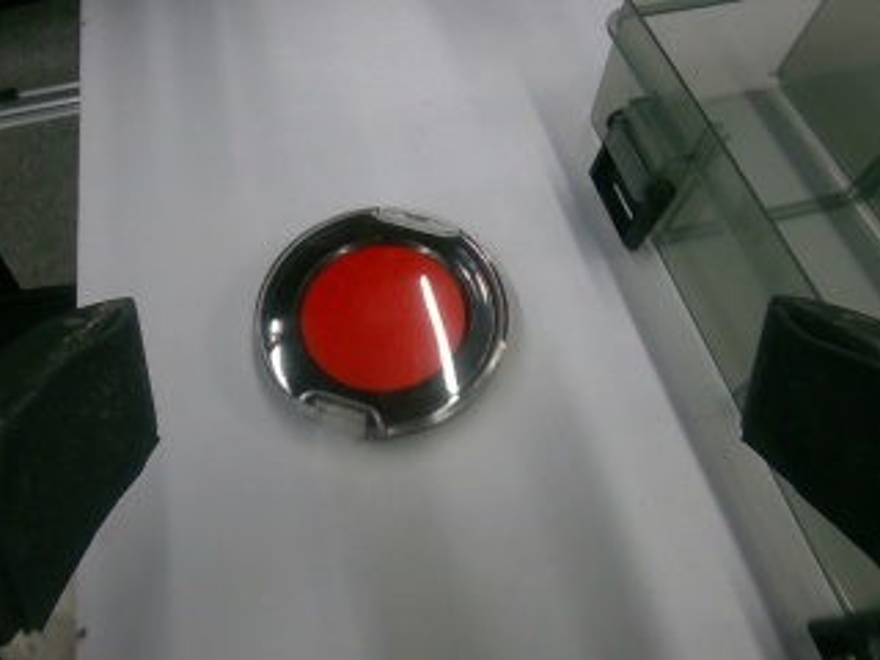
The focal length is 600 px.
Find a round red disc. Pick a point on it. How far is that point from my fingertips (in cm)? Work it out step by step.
Where the fingertips would meet: at (450, 364), depth ≈ 11.2 cm
Round red disc: at (380, 320), depth ≈ 14.6 cm
Ahead = object depth − fingertip depth = 14.6 − 11.2 = 3.4 cm
Right of the fingertips ≈ -1.4 cm
Down from the fingertips ≈ -0.9 cm
Total distance = √(ahead² + right² + down²) = √(3.4² + (-1.4)² + (-0.9)²) = 3.8 cm
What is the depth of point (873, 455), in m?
0.066
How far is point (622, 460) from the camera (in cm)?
13.6
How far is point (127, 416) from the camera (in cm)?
8.1
